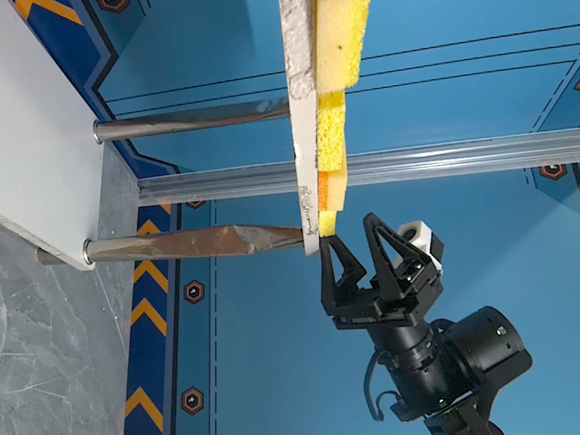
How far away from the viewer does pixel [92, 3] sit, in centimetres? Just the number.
60.5

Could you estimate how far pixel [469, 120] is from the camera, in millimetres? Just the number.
927

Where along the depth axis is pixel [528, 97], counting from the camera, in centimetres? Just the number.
88.3

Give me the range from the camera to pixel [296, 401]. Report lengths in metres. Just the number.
0.858

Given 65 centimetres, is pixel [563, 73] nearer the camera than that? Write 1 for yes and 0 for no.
0

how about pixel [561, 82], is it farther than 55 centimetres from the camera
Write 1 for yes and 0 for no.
1

